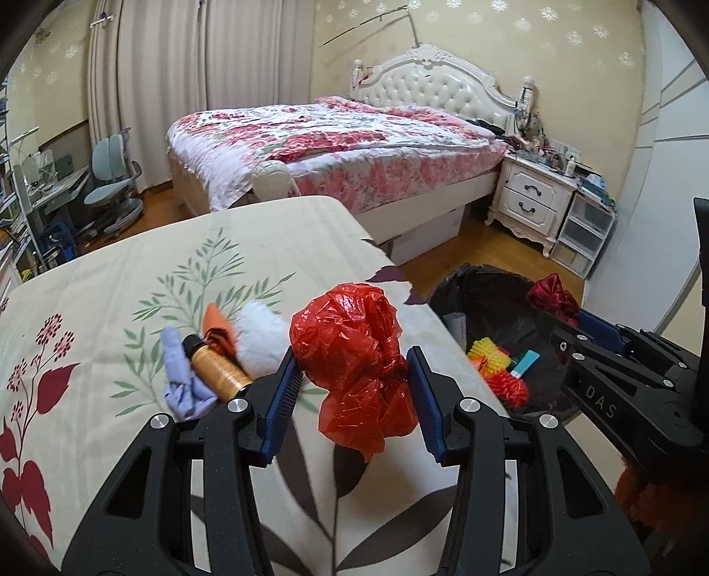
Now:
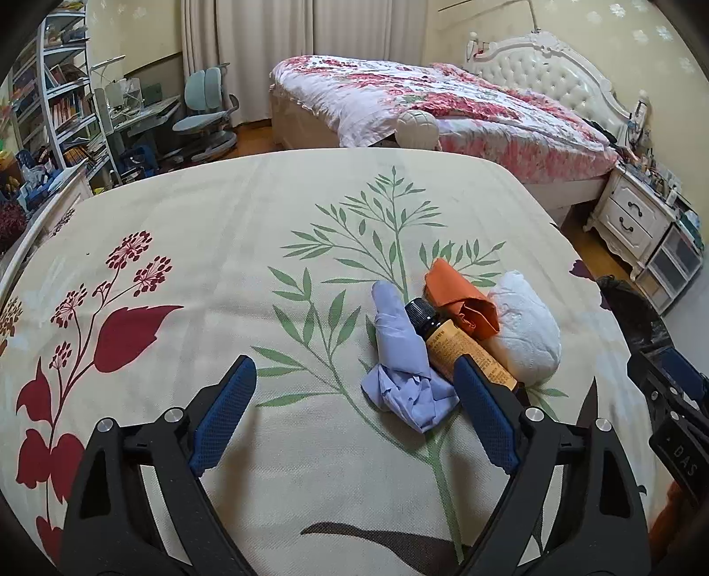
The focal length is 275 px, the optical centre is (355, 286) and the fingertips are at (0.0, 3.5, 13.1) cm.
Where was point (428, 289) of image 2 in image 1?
[203, 326]
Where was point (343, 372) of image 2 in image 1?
[157, 389]
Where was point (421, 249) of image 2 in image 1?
[218, 297]
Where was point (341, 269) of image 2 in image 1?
[163, 322]
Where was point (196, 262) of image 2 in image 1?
[87, 332]
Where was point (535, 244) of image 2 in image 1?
[331, 265]
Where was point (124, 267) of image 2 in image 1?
[47, 342]
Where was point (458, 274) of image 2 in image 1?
[218, 312]
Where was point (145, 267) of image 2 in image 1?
[59, 341]
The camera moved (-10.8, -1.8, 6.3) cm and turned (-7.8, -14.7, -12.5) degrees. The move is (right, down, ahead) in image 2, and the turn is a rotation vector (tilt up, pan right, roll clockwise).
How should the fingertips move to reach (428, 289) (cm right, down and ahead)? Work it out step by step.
In image 1: (203, 326)
Lens distortion: too large to triangulate
Depth: about 14.5 cm
Right of the camera: about 4.0 cm
Down from the camera: about 0.2 cm
Offset = (right, down, depth) - fingertips = (4.0, 0.2, 14.5) - (0.0, 3.5, 13.1) = (4.0, -3.3, 1.4) cm
Between the fingers? no
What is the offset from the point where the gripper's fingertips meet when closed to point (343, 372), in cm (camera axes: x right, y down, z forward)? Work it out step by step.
In image 1: (157, 389)
Lens distortion: too large to triangulate
Depth: about 13.1 cm
Right of the camera = (x - centre x) * depth / focal length = (343 - 355) * 13.1 / 275 = -0.6 cm
Down from the camera = (y - centre y) * depth / focal length = (372 - 286) * 13.1 / 275 = 4.1 cm
Offset = (right, down, depth) - fingertips = (-0.6, 4.1, 13.1) - (0.0, 3.5, 13.1) = (-0.6, 0.6, 0.0) cm
Between the fingers? yes
